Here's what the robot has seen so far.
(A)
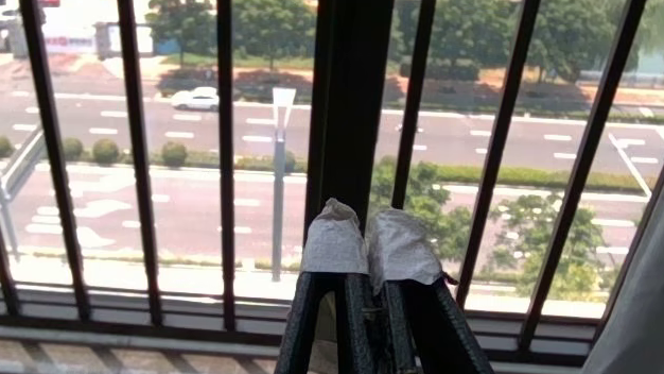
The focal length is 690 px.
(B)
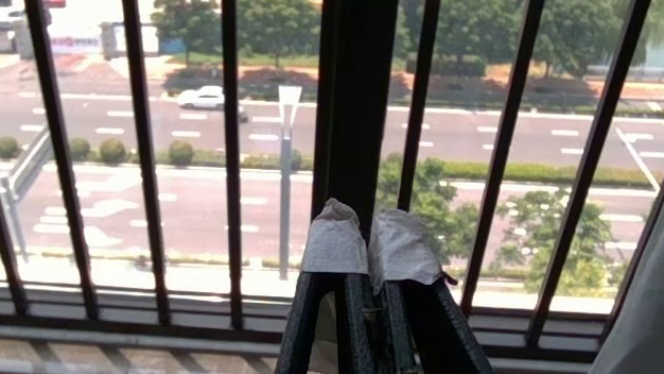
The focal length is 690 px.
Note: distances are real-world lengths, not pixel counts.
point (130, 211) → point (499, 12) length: 629 millimeters
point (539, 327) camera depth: 1107 millimeters
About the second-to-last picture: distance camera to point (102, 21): 929 millimeters
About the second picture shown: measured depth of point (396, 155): 1035 millimeters
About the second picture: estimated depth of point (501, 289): 1166 millimeters
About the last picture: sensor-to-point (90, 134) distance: 1024 millimeters
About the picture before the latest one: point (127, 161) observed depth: 1049 millimeters
